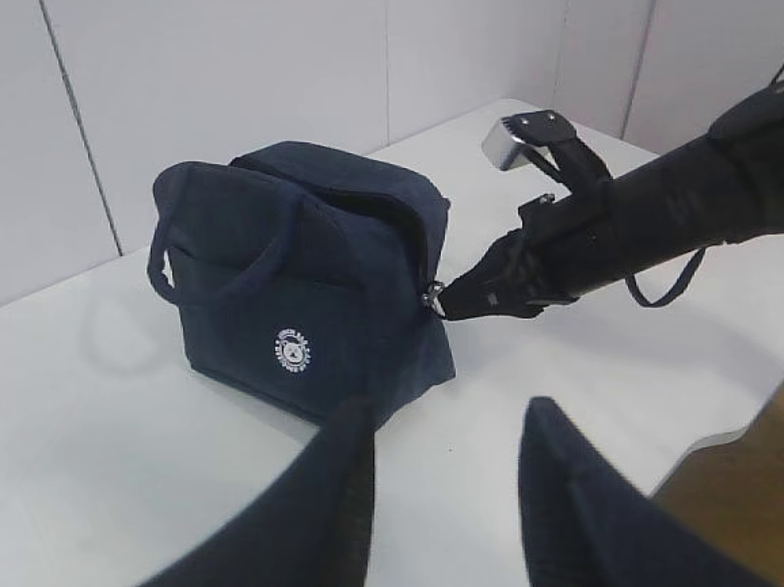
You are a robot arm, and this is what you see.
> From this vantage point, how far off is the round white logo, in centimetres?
47.4
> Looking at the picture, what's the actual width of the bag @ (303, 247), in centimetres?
20.6
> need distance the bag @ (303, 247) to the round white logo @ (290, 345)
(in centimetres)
7.9
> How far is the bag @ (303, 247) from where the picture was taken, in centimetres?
43.8
